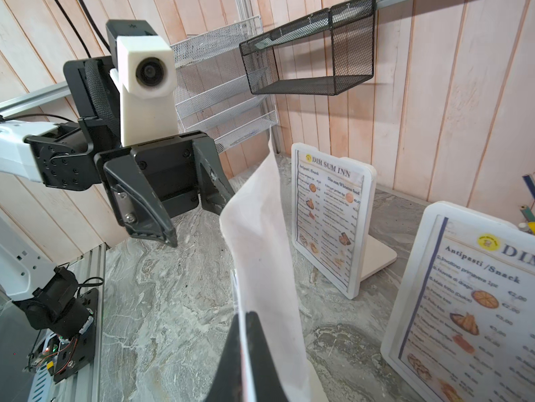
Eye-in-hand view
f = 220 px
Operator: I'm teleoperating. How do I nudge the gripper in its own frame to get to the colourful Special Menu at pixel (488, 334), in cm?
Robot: right: 21.3, down: 10.1, forward: 6.7
